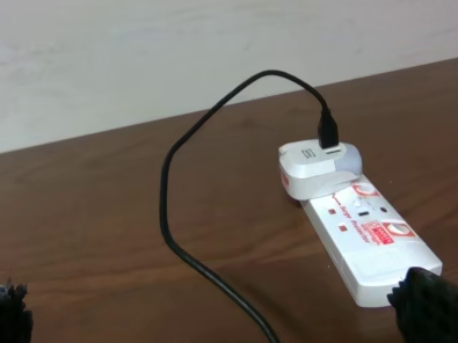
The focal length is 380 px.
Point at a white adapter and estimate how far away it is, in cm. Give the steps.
Position in the image: (320, 170)
Edges: (282, 174), (361, 160)
Size in the image = √((361 - 282)² + (174 - 160)²) = 80 px
Real size ≈ 7.0 cm
Distance from the camera = focal length · real size / size in the image = 380 · 7.0 / 80 = 33.2 cm
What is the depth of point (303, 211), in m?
0.361
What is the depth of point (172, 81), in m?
0.578
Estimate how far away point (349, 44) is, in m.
0.570
